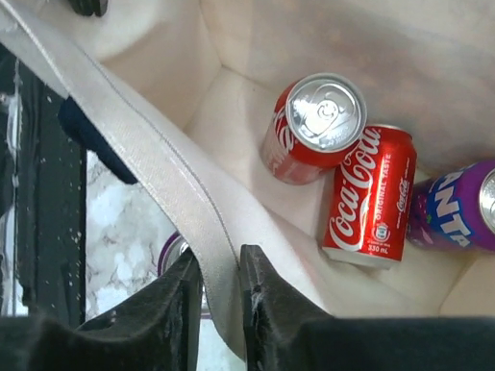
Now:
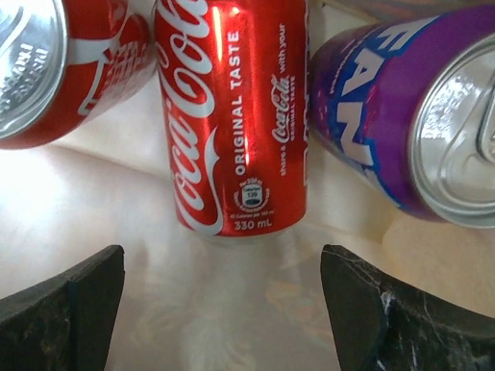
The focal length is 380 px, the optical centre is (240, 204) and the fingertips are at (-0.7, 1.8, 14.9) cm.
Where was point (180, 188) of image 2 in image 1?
[337, 225]
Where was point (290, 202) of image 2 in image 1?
[397, 245]
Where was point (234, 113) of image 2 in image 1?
[381, 188]
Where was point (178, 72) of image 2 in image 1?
[356, 167]
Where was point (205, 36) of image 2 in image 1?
[375, 153]
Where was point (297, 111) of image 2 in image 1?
[408, 201]
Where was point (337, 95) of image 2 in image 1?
[435, 191]
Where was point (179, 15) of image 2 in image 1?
[364, 144]
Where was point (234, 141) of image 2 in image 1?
[378, 201]
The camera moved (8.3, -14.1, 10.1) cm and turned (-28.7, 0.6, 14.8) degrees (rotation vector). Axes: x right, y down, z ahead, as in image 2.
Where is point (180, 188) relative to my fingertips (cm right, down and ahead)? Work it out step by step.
Same point in image 1: (337, 225)
Lens distortion: small
With the camera's turn undone = (337, 225) rotated by (28.7, -0.6, -14.8) degrees = (320, -5)
Parallax in y = -5 − 188 = -193 px
Pixels from centre = -5 − 204 = -209 px
Depth = (focal length × move down − pixels from centre × move ahead) / parallax = (380 × (-14.1) − (-209) × 10.1) / (-193) = (-5358 − (-2110.9)) / (-193) = -3247.1 / (-193) = 16.8 cm
Right of the camera = (x − centre x) × depth / focal length = (180 − 240) × 16.8 / 380 = -2.7 cm
Down from the camera = (y − centre y) × depth / focal length = (188 − 204) × 16.8 / 380 = -0.7 cm
Offset = (right, down, depth) − fingertips = (-2.7, -0.7, 16.8) − (-0.7, 1.8, 14.9) = (-2.0, -2.5, 1.9) cm
Between the fingers? no
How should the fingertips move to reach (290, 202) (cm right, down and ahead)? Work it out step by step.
Same point in image 1: (397, 245)
Lens distortion: small
With the camera's turn undone = (397, 245) rotated by (28.7, -0.6, -14.8) degrees = (388, 1)
Parallax in y = 1 − 202 = -201 px
Pixels from centre = 1 − 204 = -203 px
Depth = (focal length × move down − pixels from centre × move ahead) / parallax = (380 × (-14.1) − (-203) × 10.1) / (-201) = (-5358 − (-2050.3)) / (-201) = -3307.7 / (-201) = 16.5 cm
Right of the camera = (x − centre x) × depth / focal length = (290 − 240) × 16.5 / 380 = 2.2 cm
Down from the camera = (y − centre y) × depth / focal length = (202 − 204) × 16.5 / 380 = -0.1 cm
Offset = (right, down, depth) − fingertips = (2.2, -0.1, 16.5) − (-0.7, 1.8, 14.9) = (2.9, -1.9, 1.6) cm
Between the fingers? no
